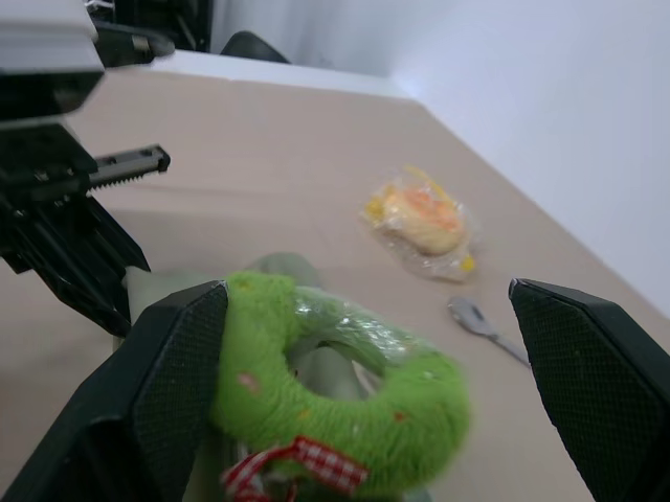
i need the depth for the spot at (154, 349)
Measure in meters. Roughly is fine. 0.07
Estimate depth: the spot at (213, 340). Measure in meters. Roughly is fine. 0.09
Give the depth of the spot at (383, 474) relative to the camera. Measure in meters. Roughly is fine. 0.08
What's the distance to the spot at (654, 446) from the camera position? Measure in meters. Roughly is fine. 0.06
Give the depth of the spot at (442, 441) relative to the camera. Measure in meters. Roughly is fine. 0.09
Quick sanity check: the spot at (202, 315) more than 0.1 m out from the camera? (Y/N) N
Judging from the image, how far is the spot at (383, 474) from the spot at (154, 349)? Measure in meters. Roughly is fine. 0.05
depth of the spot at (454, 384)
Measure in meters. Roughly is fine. 0.10
